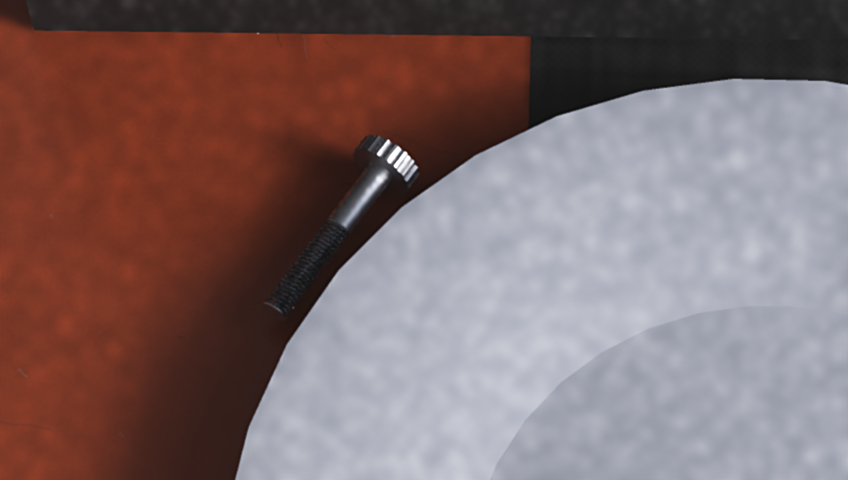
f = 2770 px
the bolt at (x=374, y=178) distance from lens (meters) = 0.586
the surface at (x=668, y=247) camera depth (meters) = 0.578
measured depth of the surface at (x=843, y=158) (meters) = 0.583
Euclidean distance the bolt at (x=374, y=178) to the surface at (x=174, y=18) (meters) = 0.061
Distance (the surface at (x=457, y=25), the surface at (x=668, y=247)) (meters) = 0.072
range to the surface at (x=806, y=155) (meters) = 0.583
